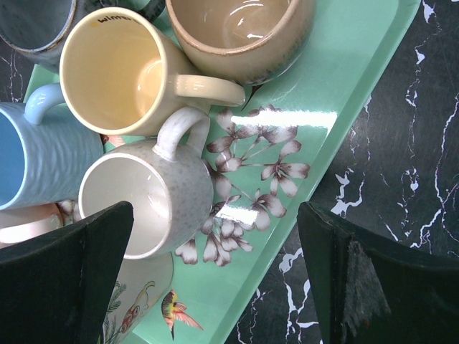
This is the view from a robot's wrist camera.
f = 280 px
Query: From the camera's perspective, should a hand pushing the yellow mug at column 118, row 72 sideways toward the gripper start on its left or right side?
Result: Left
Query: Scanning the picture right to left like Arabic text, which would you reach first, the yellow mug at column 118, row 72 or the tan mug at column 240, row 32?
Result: The tan mug
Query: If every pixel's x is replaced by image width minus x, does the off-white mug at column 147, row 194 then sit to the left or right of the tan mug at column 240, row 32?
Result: Right
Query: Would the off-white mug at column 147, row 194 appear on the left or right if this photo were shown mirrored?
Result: Right
